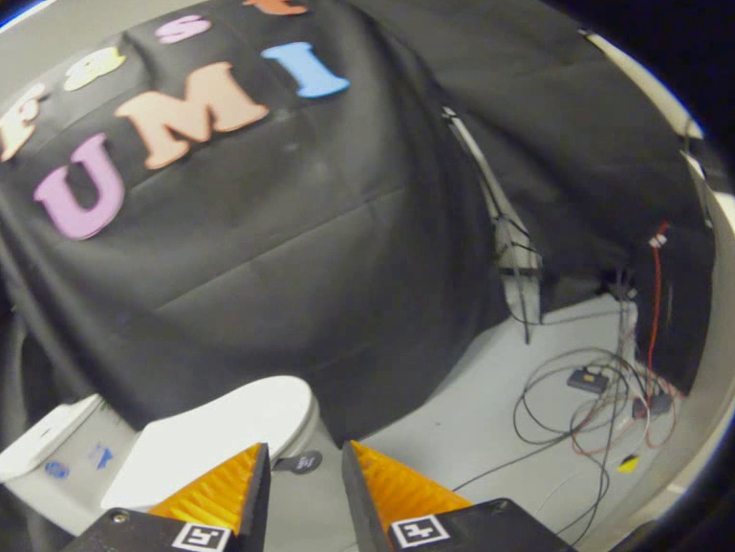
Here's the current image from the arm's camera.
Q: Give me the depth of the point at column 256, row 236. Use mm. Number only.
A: 682
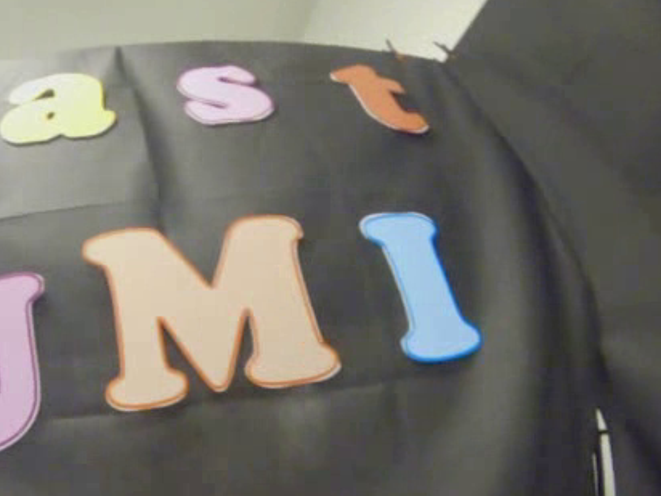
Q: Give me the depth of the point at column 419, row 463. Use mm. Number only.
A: 685
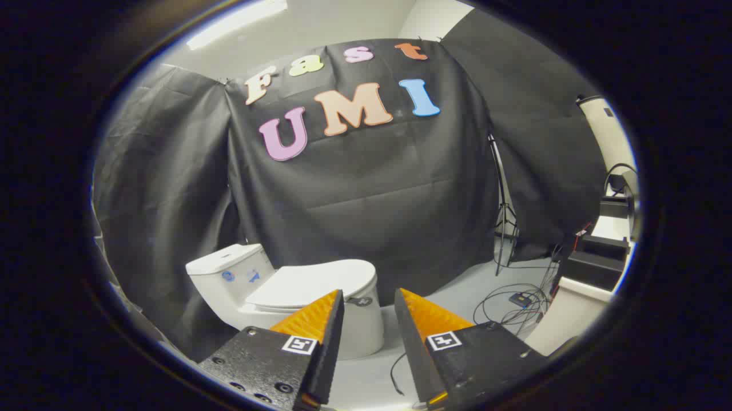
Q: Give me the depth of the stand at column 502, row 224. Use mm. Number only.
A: 910
